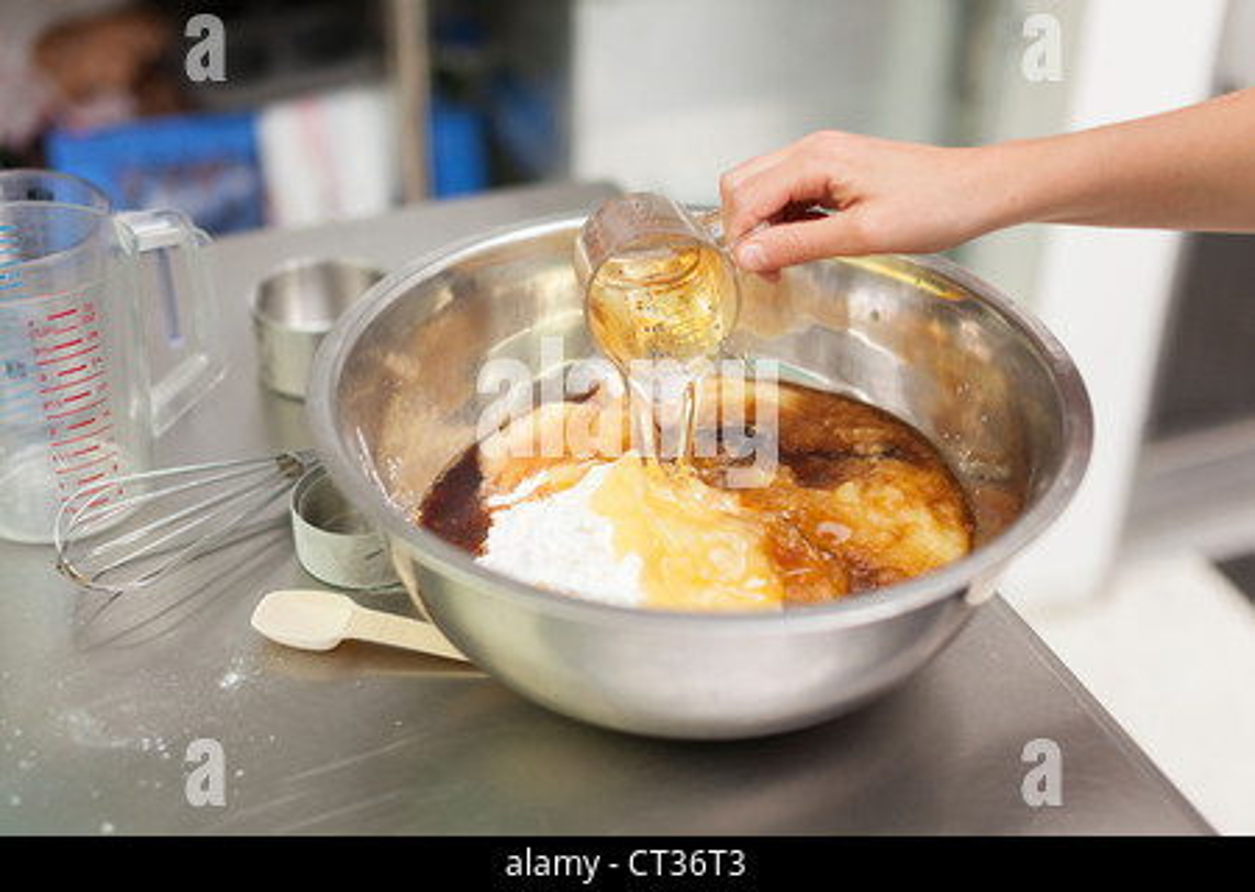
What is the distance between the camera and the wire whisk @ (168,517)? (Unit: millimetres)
Depth: 1025 mm.
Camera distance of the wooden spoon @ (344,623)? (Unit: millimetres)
Depth: 948 mm.
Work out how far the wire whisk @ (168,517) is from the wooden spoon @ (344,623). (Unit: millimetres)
roughly 137 mm
